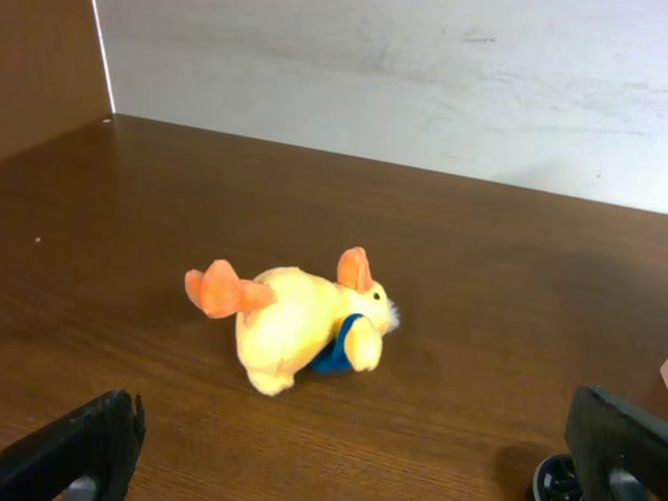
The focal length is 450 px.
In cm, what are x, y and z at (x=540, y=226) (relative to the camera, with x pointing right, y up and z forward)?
(23.7, 2.8, 50.3)

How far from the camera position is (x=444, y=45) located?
1.763 feet

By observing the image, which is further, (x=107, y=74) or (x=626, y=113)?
(x=107, y=74)

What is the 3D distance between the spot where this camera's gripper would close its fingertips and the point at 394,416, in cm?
20.6

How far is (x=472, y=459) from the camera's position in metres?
0.262

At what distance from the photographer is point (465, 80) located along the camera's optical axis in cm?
54.9

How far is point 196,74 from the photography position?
65.8 centimetres

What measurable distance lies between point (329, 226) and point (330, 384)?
208 millimetres

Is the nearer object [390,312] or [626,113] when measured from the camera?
[390,312]

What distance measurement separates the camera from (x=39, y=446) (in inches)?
2.79

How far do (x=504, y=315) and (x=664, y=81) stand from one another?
1.157 ft

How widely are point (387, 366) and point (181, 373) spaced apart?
140 millimetres

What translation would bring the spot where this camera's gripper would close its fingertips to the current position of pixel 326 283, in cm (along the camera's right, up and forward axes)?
(-0.9, 1.3, 19.9)

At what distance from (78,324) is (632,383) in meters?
0.409

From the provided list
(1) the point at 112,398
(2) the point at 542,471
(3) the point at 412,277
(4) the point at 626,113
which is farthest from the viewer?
(4) the point at 626,113

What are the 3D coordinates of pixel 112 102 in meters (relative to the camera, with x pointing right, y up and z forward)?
(-0.347, 0.232, 0.725)

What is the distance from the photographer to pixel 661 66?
18.79 inches

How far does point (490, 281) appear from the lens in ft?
1.350

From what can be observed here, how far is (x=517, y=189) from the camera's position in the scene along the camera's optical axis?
1.908 ft

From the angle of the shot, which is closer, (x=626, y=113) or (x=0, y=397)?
(x=0, y=397)

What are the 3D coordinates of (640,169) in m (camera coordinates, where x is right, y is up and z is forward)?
(0.381, 0.101, 0.536)

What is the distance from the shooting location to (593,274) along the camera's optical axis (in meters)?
0.429

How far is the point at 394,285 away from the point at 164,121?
1.645 ft

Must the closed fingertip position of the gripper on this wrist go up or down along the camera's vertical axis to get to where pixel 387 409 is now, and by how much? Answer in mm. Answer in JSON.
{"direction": "down", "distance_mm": 69}

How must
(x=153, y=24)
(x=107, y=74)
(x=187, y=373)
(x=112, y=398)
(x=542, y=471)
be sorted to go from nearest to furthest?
(x=112, y=398)
(x=542, y=471)
(x=187, y=373)
(x=153, y=24)
(x=107, y=74)

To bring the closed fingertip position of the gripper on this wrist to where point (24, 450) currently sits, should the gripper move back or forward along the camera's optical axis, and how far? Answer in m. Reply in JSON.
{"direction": "back", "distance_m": 0.026}

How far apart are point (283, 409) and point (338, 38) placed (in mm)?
469
